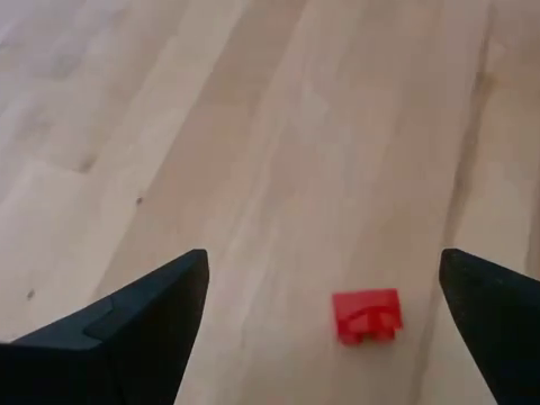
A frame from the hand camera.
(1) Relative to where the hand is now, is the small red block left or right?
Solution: right
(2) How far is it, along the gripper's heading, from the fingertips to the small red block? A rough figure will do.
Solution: 67 mm
